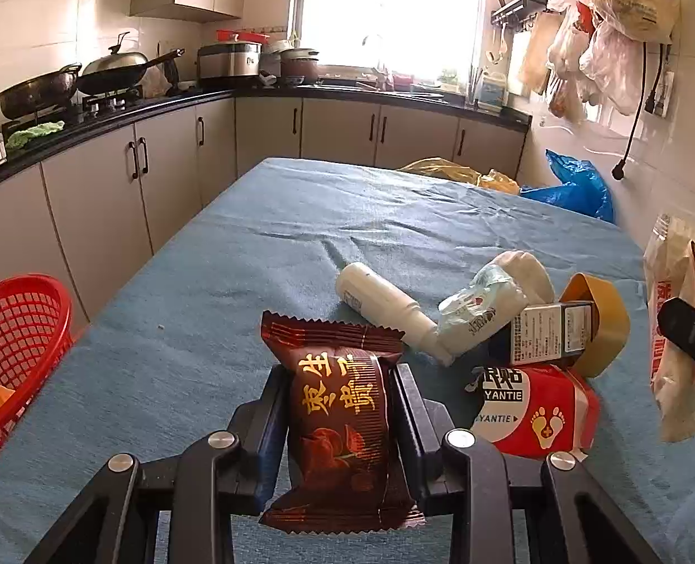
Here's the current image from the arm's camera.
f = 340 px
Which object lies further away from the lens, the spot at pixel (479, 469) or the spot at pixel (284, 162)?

The spot at pixel (284, 162)

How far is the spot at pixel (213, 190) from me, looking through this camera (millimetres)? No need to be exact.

1522 mm

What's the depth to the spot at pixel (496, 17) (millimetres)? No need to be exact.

1363 mm

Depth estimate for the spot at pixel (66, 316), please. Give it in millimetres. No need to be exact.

191 mm

